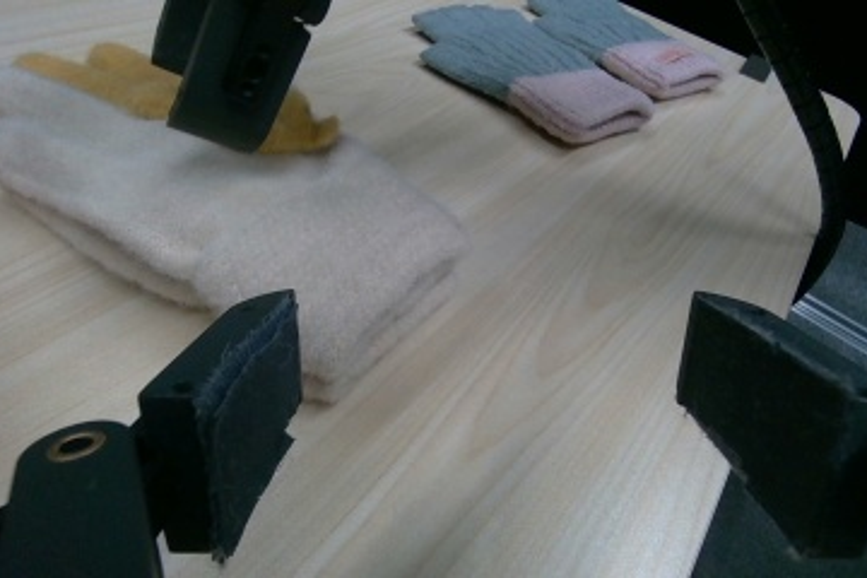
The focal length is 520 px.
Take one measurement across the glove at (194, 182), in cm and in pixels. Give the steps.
Actual span ≈ 18.7 cm
Edge pixels: (9, 65), (416, 323)
Span in pixels = √((416 - 9)² + (323 - 65)²) = 482 px
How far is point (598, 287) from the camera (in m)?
0.219
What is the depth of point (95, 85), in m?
0.205
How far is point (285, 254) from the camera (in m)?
0.162
